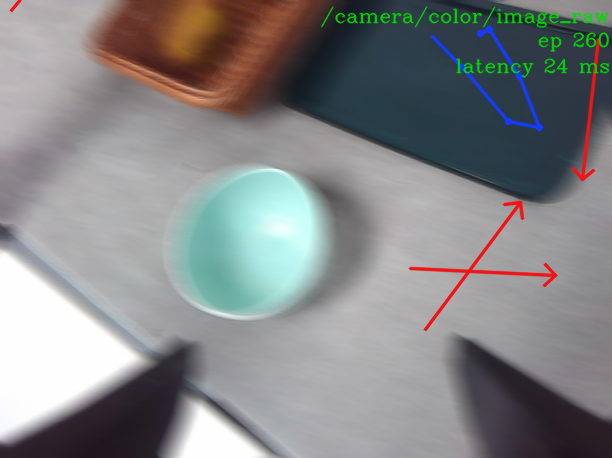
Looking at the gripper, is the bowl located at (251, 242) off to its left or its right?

Left

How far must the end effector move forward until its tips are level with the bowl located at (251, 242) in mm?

262 mm

